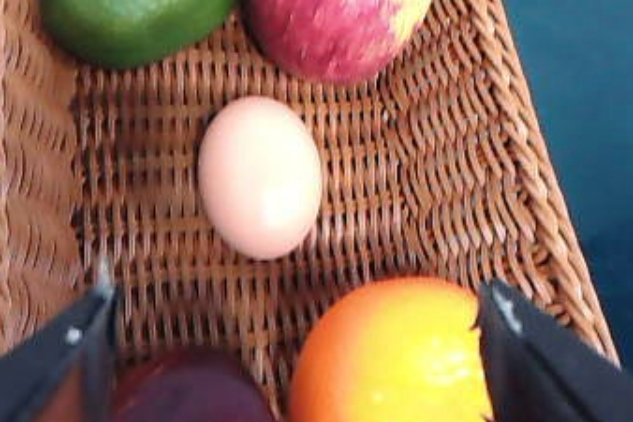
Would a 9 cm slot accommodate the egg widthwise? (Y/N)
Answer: Y
